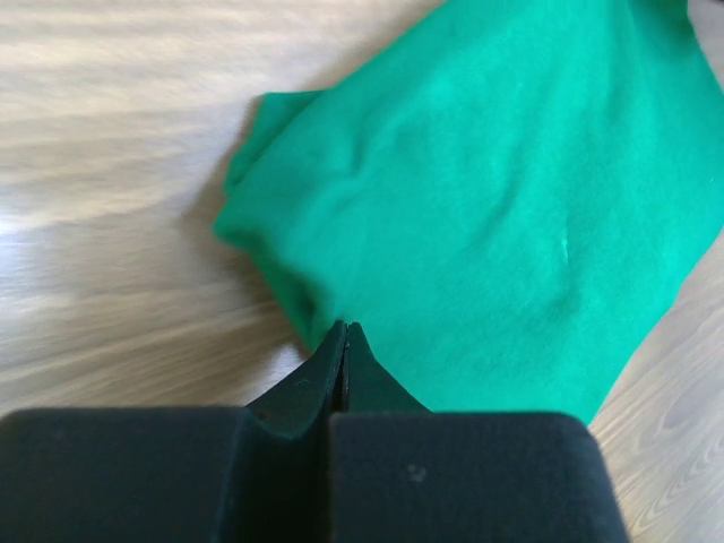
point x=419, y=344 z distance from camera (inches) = 7
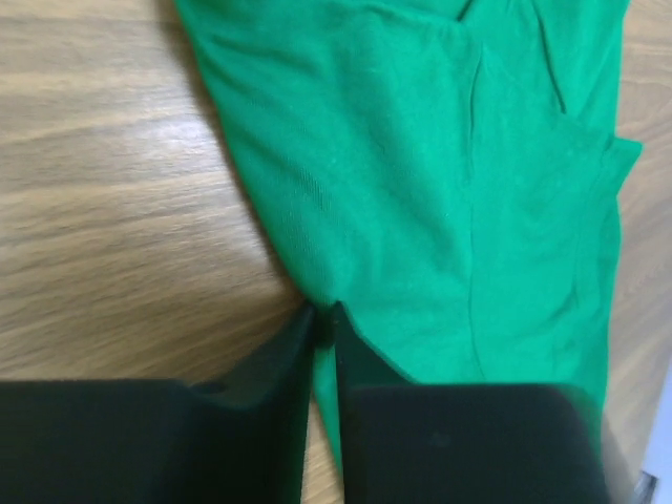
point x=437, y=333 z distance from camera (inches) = 8
